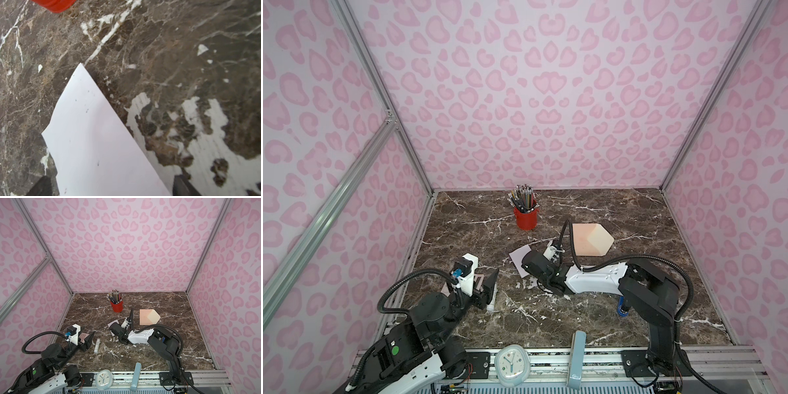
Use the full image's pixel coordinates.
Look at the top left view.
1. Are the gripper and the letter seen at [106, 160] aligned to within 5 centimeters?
Yes
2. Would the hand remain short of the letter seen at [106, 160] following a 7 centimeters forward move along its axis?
No
